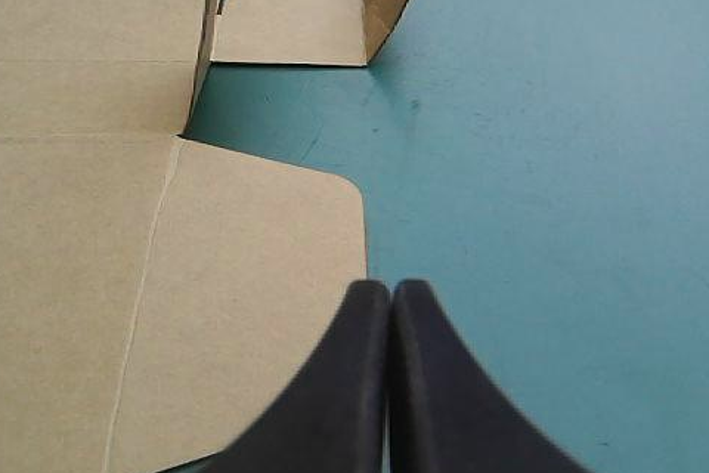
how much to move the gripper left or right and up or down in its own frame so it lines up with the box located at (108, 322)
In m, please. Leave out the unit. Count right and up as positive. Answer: (-0.116, -0.108)
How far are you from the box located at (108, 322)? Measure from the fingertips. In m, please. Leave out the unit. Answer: 0.224
